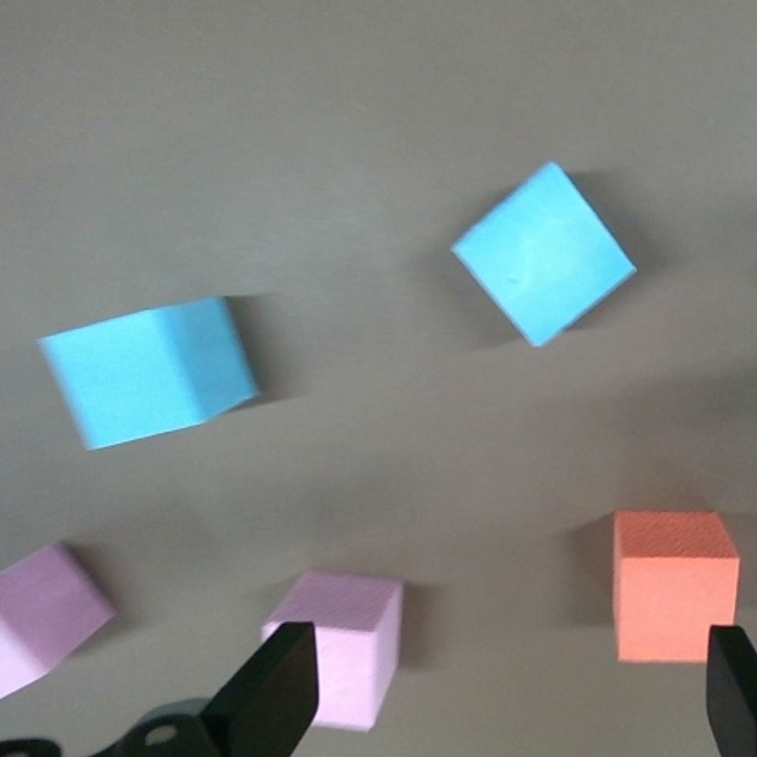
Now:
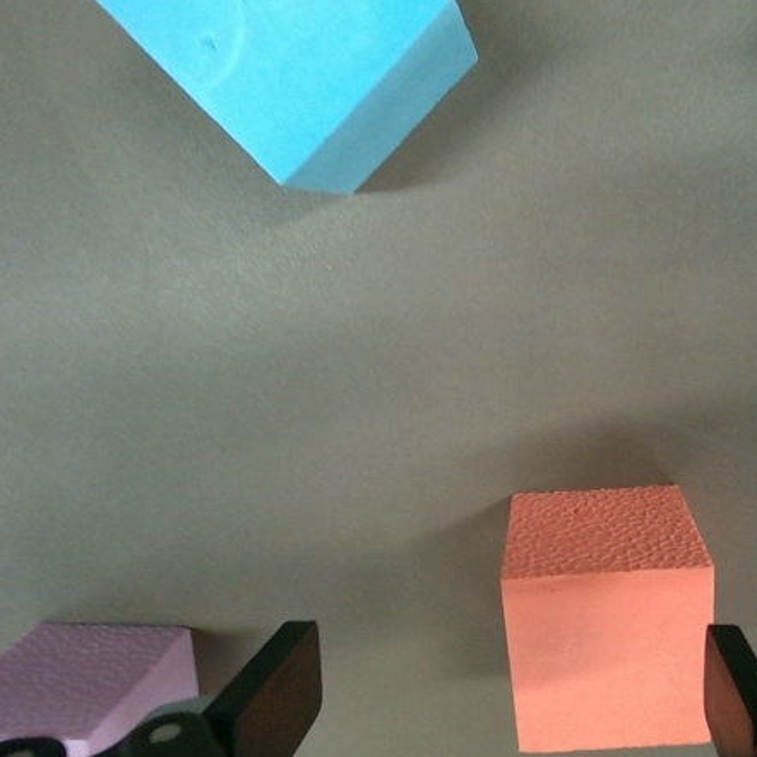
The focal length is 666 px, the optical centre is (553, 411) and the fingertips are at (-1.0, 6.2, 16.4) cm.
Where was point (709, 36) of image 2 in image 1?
[754, 260]
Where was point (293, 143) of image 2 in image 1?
[547, 329]
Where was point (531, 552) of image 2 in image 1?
[633, 544]
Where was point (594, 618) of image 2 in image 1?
[671, 582]
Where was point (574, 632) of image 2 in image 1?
[659, 589]
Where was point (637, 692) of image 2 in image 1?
[691, 627]
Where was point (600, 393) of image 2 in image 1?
[674, 454]
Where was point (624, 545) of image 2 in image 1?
[687, 544]
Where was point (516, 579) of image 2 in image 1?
[625, 558]
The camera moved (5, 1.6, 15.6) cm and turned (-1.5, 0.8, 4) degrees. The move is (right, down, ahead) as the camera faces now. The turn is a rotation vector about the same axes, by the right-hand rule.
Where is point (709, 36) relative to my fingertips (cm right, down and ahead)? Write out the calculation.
Same point in image 1: (754, 260)
Lens distortion: small
Without the rotation = (754, 260) rotated by (1.5, -0.8, -4) degrees = (734, 229)
Shift in y = 229 - 36 = 193 px
Pixels from centre = 229 - 411 = -182 px
Depth = (focal length · move down - pixels from centre · move ahead) / shift = (666 · 1.6 - (-182) · 15.6) / 193 = (1065.6 - (-2839.2)) / 193 = 3904.8 / 193 = 20.2 cm
Right of the camera = (x - centre x) · depth / focal length = (709 - 553) · 20.2 / 666 = 4.7 cm
Down from the camera = (y - centre y) · depth / focal length = (36 - 411) · 20.2 / 666 = -11.4 cm
Offset = (right, down, depth) - fingertips = (4.7, -11.4, 20.2) - (-1.0, 6.2, 16.4) = (5.7, -17.6, 3.8) cm
Between the fingers? no
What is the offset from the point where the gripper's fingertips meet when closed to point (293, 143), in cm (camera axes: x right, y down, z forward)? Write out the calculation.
Same point in image 1: (547, 329)
Lens distortion: small
Without the rotation = (547, 329) rotated by (1.5, -0.8, -4) degrees = (531, 312)
Shift in x = 531 - 293 = 238 px
Pixels from centre = 531 - 553 = -22 px
Depth = (focal length · move right - pixels from centre · move ahead) / shift = (666 · 5 - (-22) · 15.6) / 238 = (3330 - (-343.2)) / 238 = 3673.2 / 238 = 15.4 cm
Right of the camera = (x - centre x) · depth / focal length = (293 - 553) · 15.4 / 666 = -6.0 cm
Down from the camera = (y - centre y) · depth / focal length = (143 - 411) · 15.4 / 666 = -6.2 cm
Offset = (right, down, depth) - fingertips = (-6.0, -6.2, 15.4) - (-1.0, 6.2, 16.4) = (-5.0, -12.4, -1.0) cm
Between the fingers? no
